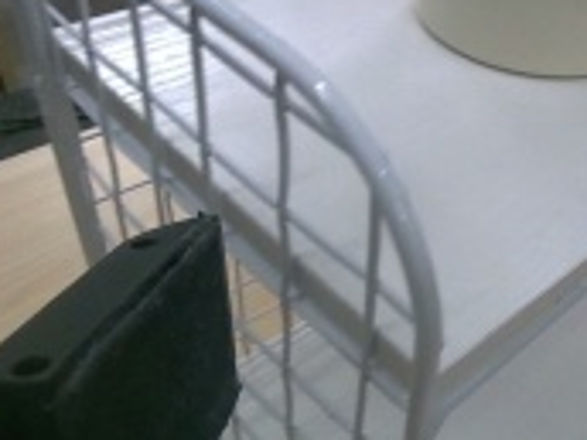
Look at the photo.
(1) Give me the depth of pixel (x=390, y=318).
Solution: 0.142 m
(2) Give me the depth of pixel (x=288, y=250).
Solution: 0.157 m
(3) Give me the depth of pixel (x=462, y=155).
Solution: 0.178 m
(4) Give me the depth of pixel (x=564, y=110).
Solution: 0.192 m
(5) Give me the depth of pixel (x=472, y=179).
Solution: 0.171 m
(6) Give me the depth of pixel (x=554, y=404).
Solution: 0.344 m
